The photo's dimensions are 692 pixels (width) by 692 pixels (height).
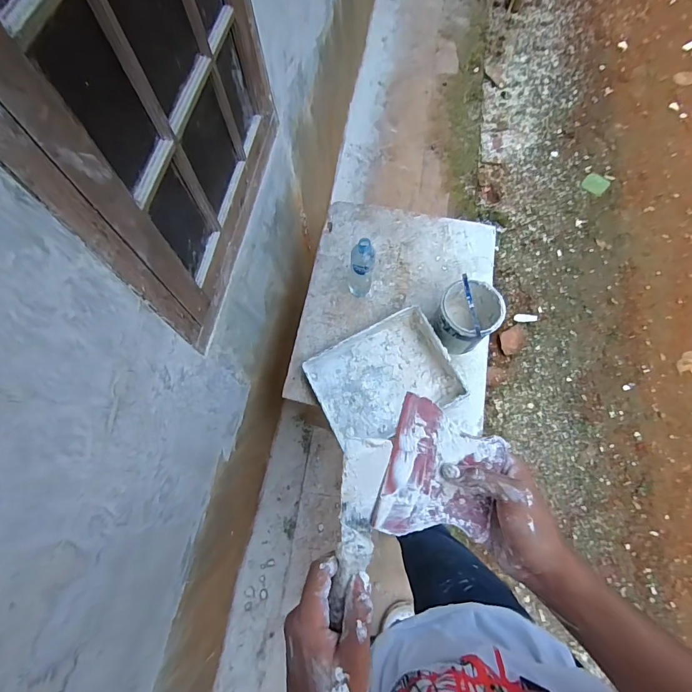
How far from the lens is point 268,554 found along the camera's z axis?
1370 millimetres

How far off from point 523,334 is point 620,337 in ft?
1.441

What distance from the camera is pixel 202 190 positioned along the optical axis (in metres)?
0.737

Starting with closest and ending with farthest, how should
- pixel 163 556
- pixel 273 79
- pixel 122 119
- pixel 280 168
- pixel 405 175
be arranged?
pixel 122 119
pixel 163 556
pixel 273 79
pixel 280 168
pixel 405 175

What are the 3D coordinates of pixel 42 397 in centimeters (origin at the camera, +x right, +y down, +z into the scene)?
(-34.6, 5.9, 43.8)

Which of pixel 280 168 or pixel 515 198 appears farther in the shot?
pixel 515 198

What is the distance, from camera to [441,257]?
1202mm

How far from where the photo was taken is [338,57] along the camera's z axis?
1.721 meters

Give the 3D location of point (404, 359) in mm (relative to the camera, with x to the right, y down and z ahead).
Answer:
(160, 37, 1057)

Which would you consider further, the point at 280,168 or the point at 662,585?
the point at 662,585

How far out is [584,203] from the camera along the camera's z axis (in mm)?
2060

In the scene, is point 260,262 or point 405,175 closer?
point 260,262

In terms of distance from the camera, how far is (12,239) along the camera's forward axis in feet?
1.246

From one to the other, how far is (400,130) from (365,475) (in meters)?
2.283

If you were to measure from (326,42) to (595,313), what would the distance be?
5.380 ft

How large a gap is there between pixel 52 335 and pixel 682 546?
2058mm

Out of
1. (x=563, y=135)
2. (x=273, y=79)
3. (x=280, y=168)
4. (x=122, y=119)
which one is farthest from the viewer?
(x=563, y=135)

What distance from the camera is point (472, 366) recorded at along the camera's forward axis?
3.545ft

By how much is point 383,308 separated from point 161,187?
0.675 metres

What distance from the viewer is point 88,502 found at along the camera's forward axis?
531 millimetres

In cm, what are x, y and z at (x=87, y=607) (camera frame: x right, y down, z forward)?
(-37.6, 38.0, 55.9)

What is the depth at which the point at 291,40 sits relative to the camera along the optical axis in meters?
1.100

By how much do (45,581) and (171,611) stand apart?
1.472 feet
